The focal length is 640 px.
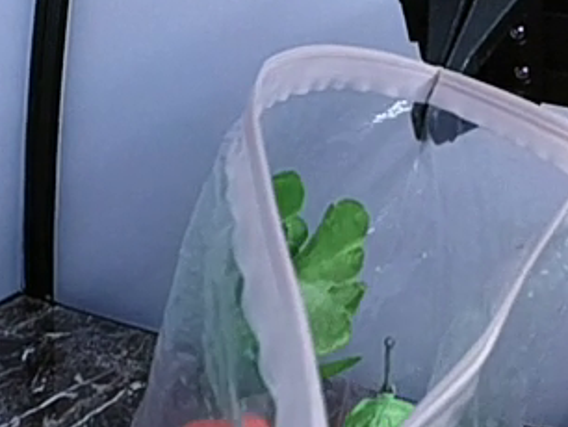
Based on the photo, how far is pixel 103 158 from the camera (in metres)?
0.737

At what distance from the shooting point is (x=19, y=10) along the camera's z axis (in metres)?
0.666

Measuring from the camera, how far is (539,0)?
251mm

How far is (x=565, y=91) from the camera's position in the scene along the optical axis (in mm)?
276

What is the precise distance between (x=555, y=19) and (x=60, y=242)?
0.672 meters

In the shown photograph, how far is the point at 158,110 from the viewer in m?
0.705

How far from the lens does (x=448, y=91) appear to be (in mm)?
221

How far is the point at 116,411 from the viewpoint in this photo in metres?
0.525

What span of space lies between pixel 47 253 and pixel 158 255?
6.16 inches

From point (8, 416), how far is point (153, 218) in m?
0.310

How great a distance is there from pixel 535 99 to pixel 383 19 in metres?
0.370

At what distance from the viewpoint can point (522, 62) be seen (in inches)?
10.46

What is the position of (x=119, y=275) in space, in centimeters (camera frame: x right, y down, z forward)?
(-20.3, 7.5, 76.6)

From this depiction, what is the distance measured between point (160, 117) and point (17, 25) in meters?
0.203

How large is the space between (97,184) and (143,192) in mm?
64

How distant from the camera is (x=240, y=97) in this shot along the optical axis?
2.216 feet

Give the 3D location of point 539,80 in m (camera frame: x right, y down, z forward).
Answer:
(0.115, -0.062, 0.271)

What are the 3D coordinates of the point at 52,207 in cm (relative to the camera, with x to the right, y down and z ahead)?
(-29.1, -1.1, 76.8)
